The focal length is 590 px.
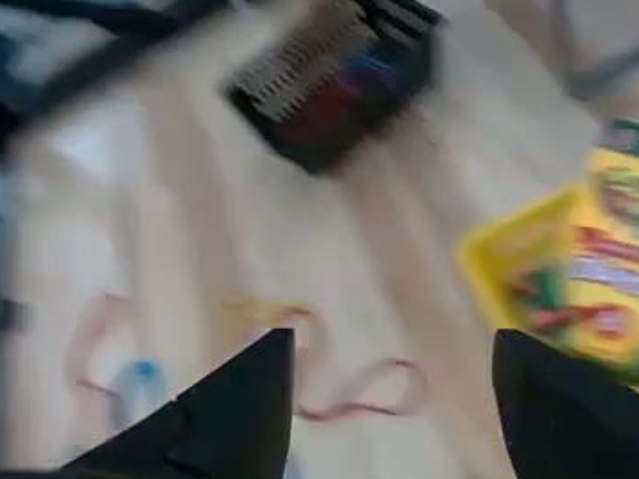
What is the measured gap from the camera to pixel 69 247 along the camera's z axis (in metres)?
0.547

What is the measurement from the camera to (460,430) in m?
0.321

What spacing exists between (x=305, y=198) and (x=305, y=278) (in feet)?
0.233

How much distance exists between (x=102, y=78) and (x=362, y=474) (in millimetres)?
538

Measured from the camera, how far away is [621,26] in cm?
41.7

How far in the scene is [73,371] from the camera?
46.5cm

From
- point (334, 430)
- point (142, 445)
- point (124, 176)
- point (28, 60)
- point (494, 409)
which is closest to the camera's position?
point (142, 445)

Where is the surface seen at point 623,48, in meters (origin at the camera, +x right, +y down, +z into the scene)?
(0.213, -0.134, 0.407)

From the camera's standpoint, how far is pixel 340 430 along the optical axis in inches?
13.79

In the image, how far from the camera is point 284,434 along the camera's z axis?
0.094 m

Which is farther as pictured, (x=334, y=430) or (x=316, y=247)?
(x=316, y=247)

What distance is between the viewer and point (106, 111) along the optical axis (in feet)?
2.114

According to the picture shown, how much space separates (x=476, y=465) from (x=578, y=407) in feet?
0.855

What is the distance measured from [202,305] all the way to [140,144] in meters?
0.219

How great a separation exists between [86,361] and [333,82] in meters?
0.303

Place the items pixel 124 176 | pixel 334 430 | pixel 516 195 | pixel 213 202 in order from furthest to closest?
pixel 124 176 → pixel 213 202 → pixel 516 195 → pixel 334 430

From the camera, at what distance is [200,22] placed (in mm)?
653

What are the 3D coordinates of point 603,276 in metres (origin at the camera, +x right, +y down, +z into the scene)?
(0.136, 0.018, 0.277)

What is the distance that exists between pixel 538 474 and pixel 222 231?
40.9 centimetres

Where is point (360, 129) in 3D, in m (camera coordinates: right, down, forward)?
(0.031, -0.083, 0.448)

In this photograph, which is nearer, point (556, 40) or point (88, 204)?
point (556, 40)

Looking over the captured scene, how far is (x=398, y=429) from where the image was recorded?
33.6 centimetres
